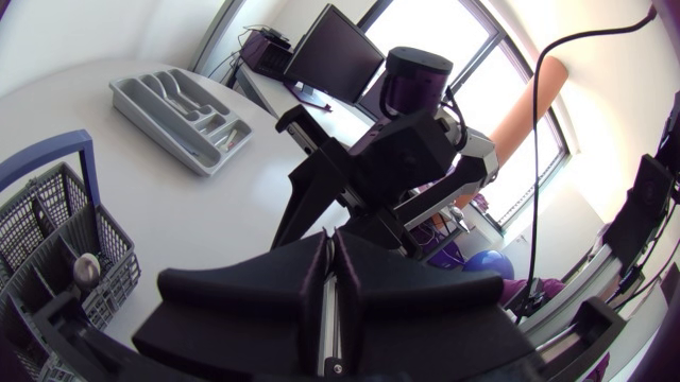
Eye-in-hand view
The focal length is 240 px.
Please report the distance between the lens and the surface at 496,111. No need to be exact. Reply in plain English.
Roughly 86 inches from the viewpoint.

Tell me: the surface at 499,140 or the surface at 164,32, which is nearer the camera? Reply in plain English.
I'd say the surface at 164,32.

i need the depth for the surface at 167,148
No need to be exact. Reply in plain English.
Looks like 17 inches.

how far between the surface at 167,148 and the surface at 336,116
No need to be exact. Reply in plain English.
They're about 50 inches apart.

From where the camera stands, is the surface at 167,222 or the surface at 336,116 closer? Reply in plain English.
That's the surface at 167,222.

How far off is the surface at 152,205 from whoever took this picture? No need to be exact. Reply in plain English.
Looks like 13 inches.

